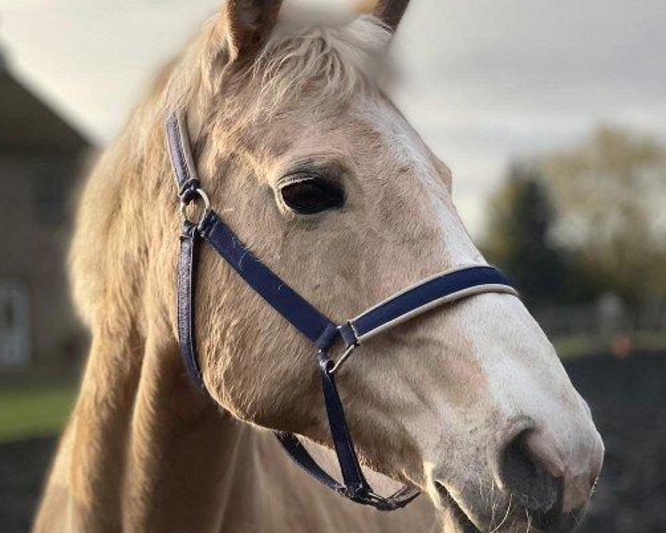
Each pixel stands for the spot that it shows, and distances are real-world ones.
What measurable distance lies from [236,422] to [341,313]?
0.65m

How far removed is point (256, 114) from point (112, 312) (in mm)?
787

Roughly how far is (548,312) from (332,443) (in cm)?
4146

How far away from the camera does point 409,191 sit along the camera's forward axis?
6.76ft

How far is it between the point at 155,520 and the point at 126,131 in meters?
1.17

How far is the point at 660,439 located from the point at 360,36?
11260 mm

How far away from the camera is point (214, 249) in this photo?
2.25 meters

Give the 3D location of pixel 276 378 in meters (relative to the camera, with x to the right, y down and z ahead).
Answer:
(-0.14, 0.27, 2.14)

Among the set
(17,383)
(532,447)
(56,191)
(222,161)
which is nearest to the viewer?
(532,447)

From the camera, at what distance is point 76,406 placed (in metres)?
2.95

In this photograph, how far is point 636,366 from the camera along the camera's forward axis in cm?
2426

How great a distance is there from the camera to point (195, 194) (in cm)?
230

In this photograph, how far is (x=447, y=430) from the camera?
1905 mm

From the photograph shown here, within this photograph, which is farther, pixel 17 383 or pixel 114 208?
pixel 17 383

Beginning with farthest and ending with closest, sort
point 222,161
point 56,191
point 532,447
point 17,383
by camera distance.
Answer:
point 56,191, point 17,383, point 222,161, point 532,447

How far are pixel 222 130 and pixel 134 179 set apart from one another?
1.37 feet

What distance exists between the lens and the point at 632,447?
11.8m

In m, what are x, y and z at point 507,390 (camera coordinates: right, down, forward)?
(0.36, 0.25, 1.81)

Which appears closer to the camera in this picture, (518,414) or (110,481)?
(518,414)

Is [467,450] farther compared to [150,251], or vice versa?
[150,251]

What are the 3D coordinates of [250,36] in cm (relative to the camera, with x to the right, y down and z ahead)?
(-22, -60, 230)

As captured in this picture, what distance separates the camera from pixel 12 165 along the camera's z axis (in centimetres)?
2571

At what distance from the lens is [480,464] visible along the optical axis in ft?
6.06
